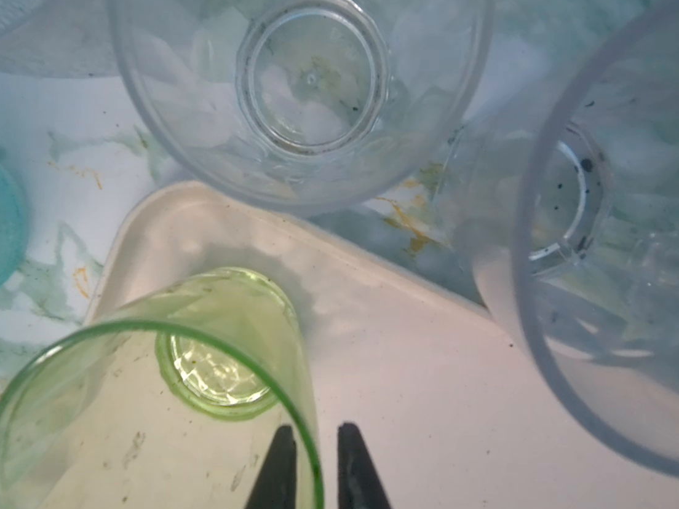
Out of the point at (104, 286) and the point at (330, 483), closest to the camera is the point at (104, 286).
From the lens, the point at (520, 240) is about 7.3 centimeters away.
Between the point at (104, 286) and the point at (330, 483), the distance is 11.7 centimeters.
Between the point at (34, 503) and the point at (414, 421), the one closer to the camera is the point at (34, 503).
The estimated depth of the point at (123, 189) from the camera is 15.6 centimeters.
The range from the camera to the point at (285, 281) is 16.2 centimeters.
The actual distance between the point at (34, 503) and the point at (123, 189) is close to 9.8 centimeters.
